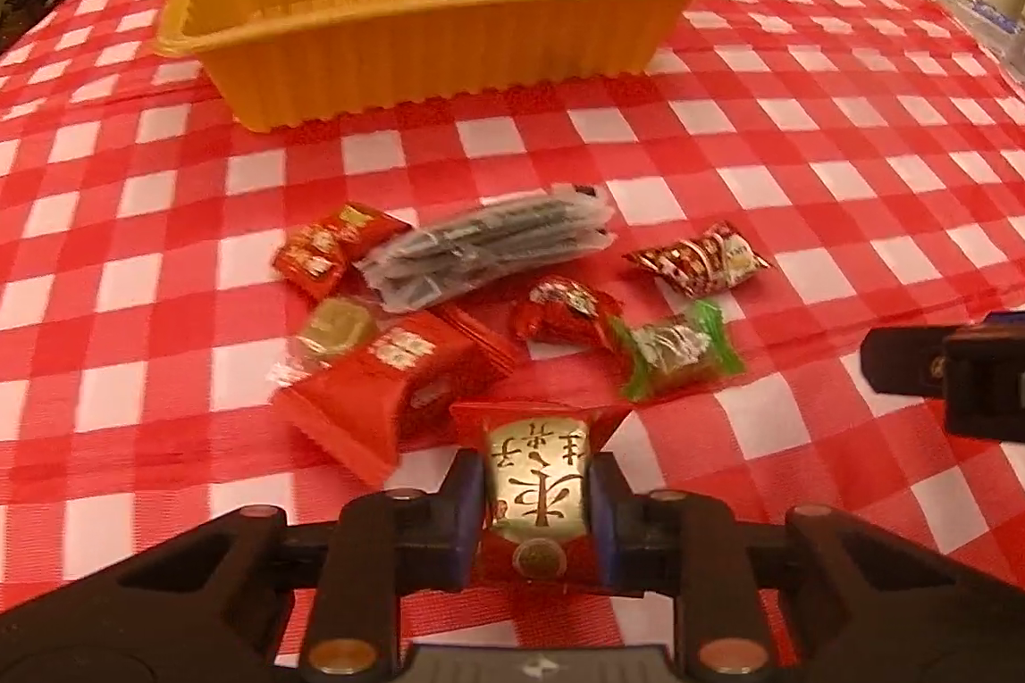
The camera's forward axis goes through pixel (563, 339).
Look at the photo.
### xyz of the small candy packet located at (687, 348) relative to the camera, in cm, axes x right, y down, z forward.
(4.9, 1.5, 21.5)

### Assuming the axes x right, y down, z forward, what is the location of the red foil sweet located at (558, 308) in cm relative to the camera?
(0.6, 0.2, 22.0)

